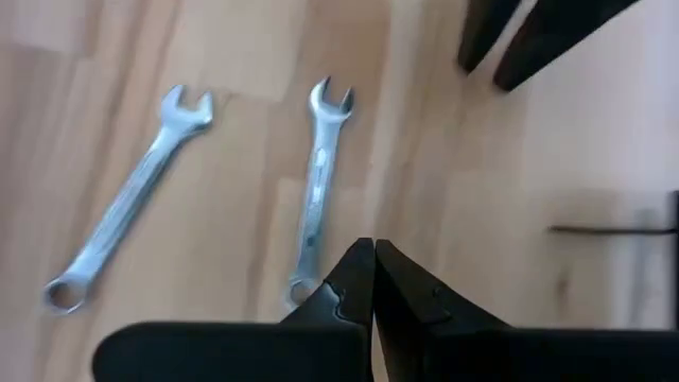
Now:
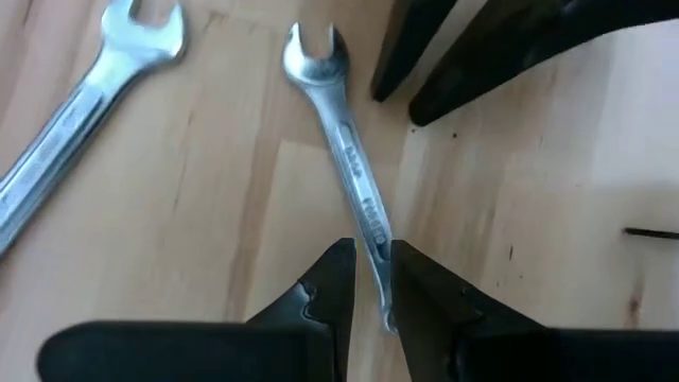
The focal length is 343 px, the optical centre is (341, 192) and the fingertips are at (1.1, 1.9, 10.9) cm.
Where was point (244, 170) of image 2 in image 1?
[255, 199]
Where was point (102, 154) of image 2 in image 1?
[160, 197]
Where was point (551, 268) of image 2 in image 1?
[490, 260]
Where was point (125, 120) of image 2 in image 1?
[174, 172]
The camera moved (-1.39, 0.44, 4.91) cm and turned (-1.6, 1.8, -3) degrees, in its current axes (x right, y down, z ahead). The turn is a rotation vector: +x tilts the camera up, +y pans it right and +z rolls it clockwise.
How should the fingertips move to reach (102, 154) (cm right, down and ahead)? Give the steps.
Same point in image 1: (160, 197)
Lens distortion: small
With the camera's turn undone = (160, 197) rotated by (1.6, -1.8, 3) degrees = (146, 177)
Shift in x = 146 - 102 = 44 px
Pixels from centre = 146 - 341 = -195 px
Depth = (focal length · move right - pixels from centre · move ahead) / shift = (343 · (-1.39) - (-195) · 4.91) / 44 = (-476.77 - (-957.45)) / 44 = 480.68 / 44 = 10.9 cm
Right of the camera = (x - centre x) · depth / focal length = (102 - 341) · 10.9 / 343 = -7.6 cm
Down from the camera = (y - centre y) · depth / focal length = (154 - 192) · 10.9 / 343 = -1.2 cm
Offset = (right, down, depth) - fingertips = (-7.6, -1.2, 10.9) - (1.1, 1.9, 10.9) = (-8.7, -3.1, 0.0) cm
Between the fingers? no
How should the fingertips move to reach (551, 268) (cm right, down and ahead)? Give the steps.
Same point in image 1: (490, 260)
Lens distortion: small
With the camera's turn undone = (490, 260) rotated by (1.6, -1.8, 3) degrees = (473, 257)
Shift in x = 473 - 551 = -78 px
Pixels from centre = 473 - 341 = 132 px
Depth = (focal length · move right - pixels from centre · move ahead) / shift = (343 · (-1.39) - 132 · 4.91) / (-78) = (-476.77 - 648.12) / (-78) = -1124.89 / (-78) = 14.4 cm
Right of the camera = (x - centre x) · depth / focal length = (551 - 341) · 14.4 / 343 = 8.8 cm
Down from the camera = (y - centre y) · depth / focal length = (268 - 192) · 14.4 / 343 = 3.2 cm
Offset = (right, down, depth) - fingertips = (8.8, 3.2, 14.4) - (1.1, 1.9, 10.9) = (7.7, 1.3, 3.5) cm
Between the fingers? no
